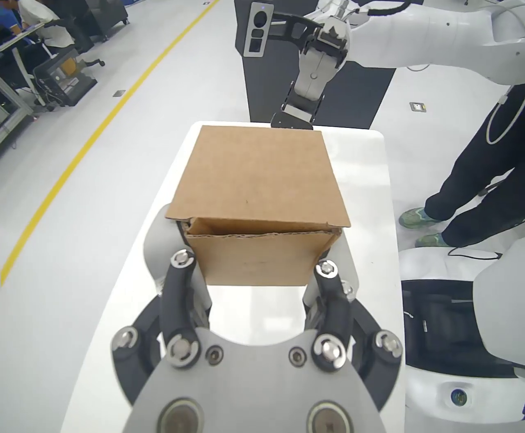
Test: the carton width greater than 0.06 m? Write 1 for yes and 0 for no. 1
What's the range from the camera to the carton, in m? 0.096 m.
